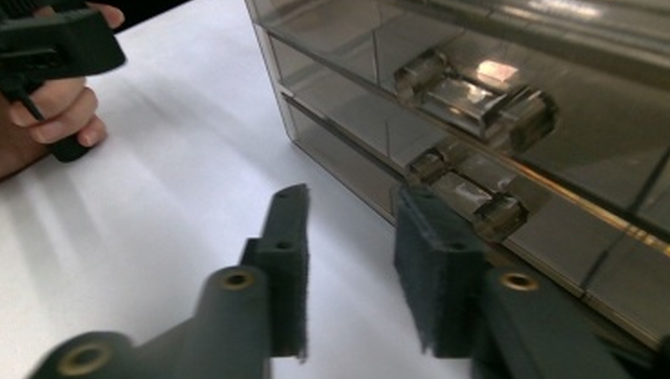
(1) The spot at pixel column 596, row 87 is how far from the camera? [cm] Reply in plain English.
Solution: The camera is separated from the spot at pixel column 596, row 87 by 6.8 centimeters.
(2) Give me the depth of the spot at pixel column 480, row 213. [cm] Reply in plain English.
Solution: Along the camera's viewing axis, the spot at pixel column 480, row 213 is 8.5 centimeters out.
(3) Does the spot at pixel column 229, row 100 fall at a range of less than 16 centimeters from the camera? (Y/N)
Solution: N
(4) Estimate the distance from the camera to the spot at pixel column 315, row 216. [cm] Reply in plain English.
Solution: The distance from the camera to the spot at pixel column 315, row 216 is 18.4 centimeters.
